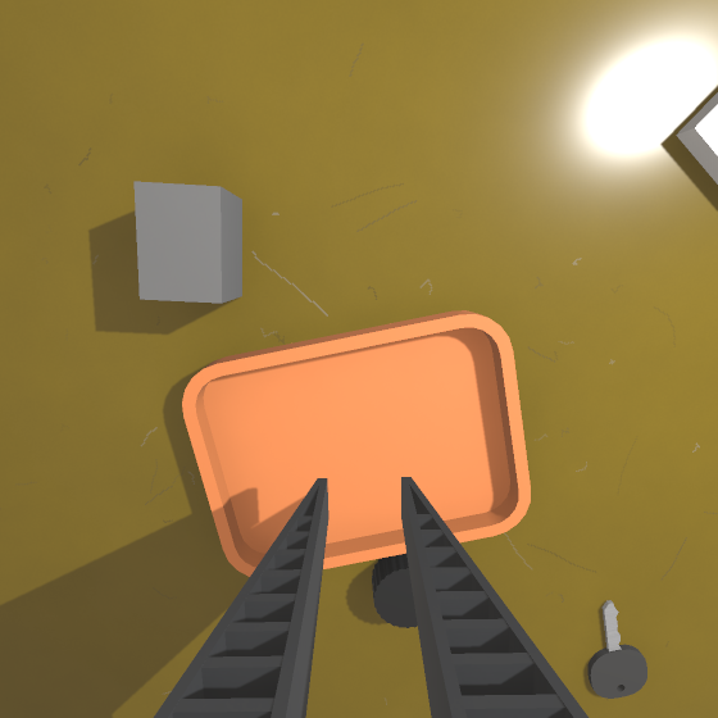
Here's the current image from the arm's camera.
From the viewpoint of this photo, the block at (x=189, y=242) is 143 millimeters away.
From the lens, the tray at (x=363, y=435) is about 187 millimeters away.
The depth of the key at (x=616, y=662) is 215 millimeters.
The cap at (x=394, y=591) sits 191 millimeters from the camera.
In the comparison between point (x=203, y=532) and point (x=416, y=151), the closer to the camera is point (x=416, y=151).
